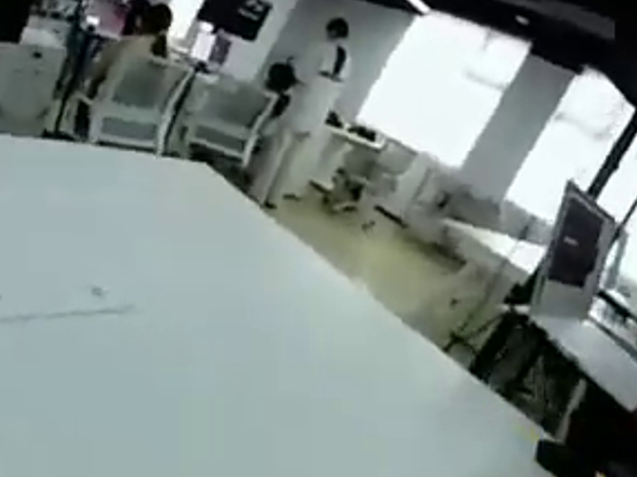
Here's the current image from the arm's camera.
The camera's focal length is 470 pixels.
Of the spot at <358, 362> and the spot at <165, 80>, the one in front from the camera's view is the spot at <358, 362>.
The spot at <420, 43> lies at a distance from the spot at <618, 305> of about 15.9 ft.
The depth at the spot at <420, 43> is 17.8 ft.
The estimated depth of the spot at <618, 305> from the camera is 4.5 ft.
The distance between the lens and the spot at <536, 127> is 15.0 ft.
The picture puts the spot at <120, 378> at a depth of 1.3 ft.
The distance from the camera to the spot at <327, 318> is 2.2 ft.
